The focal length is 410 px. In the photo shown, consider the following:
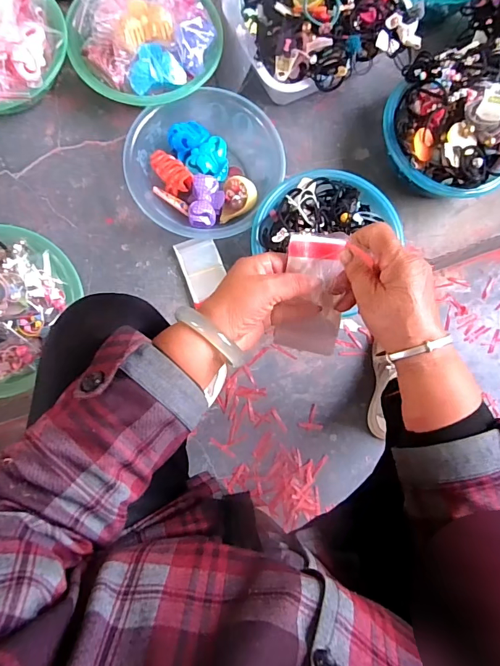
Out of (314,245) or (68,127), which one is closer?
(314,245)

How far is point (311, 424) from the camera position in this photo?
82.7 centimetres

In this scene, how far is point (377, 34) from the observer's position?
0.631 m

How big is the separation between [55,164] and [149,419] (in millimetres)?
550

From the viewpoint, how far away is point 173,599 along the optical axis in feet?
0.805

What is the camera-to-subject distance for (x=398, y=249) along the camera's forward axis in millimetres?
325

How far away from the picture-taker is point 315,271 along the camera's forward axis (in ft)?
1.291

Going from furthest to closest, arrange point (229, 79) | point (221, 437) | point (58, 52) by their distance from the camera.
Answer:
point (221, 437), point (229, 79), point (58, 52)

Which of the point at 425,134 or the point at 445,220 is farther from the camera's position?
the point at 445,220

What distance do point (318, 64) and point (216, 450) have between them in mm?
692

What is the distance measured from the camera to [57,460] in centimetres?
29.9

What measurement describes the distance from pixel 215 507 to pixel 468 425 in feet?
0.813

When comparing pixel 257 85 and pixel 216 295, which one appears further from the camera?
pixel 257 85

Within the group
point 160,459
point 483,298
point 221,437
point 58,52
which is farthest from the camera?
point 483,298

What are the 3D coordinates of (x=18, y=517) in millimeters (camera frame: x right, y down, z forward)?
(-154, 122, 270)

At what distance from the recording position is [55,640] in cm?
20.9

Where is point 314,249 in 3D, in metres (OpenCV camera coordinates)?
(0.060, -0.077, 0.376)

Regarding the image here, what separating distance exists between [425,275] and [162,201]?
0.463 meters

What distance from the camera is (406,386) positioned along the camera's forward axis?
33.0 centimetres

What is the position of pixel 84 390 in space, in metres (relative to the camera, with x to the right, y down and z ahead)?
(-0.129, 0.045, 0.317)

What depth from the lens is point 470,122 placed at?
0.612 metres

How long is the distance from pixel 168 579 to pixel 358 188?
56.5cm

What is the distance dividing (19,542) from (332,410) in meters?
0.666
